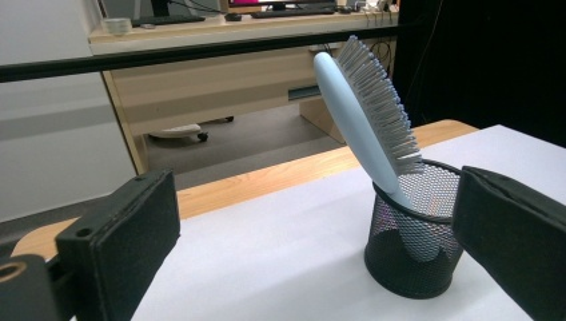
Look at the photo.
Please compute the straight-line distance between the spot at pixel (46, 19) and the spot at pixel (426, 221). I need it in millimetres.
About 1307 mm
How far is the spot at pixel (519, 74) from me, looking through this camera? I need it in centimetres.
About 120.0 cm
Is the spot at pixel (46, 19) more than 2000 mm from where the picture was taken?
No
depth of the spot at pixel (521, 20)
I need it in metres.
About 1.147 m
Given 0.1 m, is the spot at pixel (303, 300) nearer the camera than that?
No
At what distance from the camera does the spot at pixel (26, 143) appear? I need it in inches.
About 43.4 in
